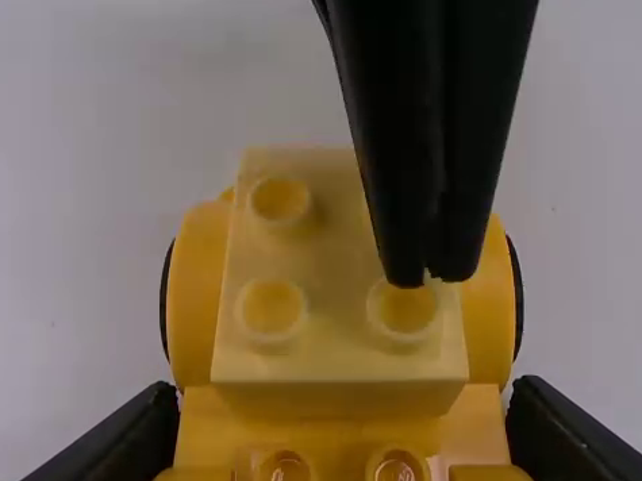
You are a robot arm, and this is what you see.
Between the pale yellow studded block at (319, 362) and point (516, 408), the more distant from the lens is point (516, 408).
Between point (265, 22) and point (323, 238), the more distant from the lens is point (265, 22).
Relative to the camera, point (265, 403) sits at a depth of 2.9 in.
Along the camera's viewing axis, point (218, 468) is 3.0 in out.
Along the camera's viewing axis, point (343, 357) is 2.6 in out.
